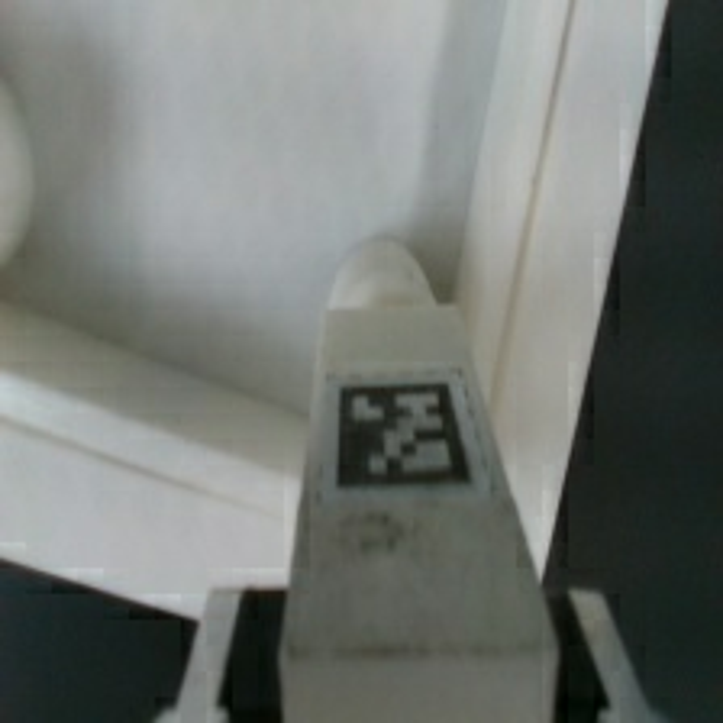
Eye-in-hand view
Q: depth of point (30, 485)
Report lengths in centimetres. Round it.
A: Roughly 13 cm.
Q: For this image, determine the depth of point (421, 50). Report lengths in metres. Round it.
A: Somewhere near 0.14 m.
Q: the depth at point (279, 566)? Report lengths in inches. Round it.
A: Estimated at 5 in.
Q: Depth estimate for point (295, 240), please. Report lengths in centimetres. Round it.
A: That's 14 cm.
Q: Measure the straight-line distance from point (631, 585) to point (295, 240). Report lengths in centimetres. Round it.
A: 13 cm
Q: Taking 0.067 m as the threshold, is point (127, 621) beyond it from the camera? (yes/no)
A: yes
